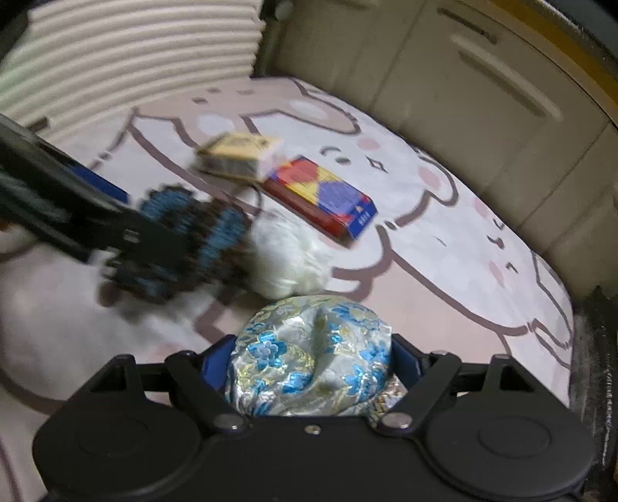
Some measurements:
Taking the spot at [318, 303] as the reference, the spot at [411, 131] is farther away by 0.32 meters.
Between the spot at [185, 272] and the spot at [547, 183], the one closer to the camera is the spot at [185, 272].
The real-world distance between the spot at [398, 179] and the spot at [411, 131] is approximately 0.17 meters.
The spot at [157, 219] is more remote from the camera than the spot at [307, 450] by 0.10 meters.
